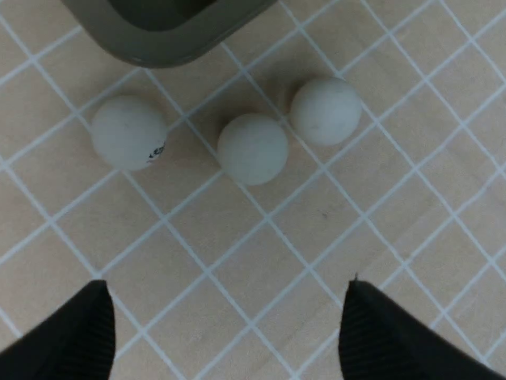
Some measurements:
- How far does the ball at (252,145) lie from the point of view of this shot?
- 10.0in
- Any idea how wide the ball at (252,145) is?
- 1.5in
